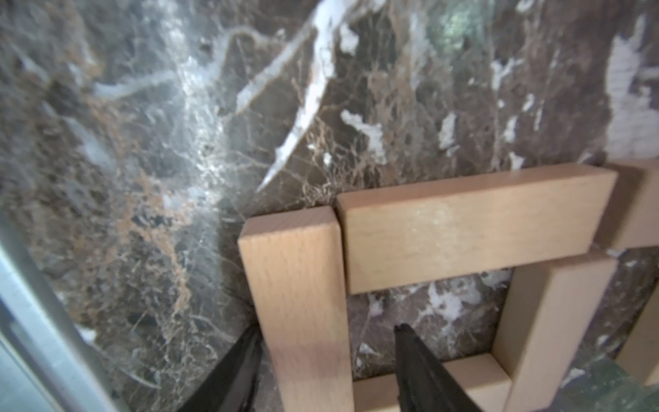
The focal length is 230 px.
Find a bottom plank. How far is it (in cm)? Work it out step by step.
Pixel: (299, 278)
Edge pixels: (257, 316), (346, 308)
Apparent size = sqrt((346 - 257)**2 + (316 - 308)**2) = 89 px
True size ~ 3.0 cm
Depth = focal length * true size / apparent size = 230 * 3.0 / 89 = 7.8 cm
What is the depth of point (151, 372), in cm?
9.6
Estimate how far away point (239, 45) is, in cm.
6.0
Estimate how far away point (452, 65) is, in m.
0.070
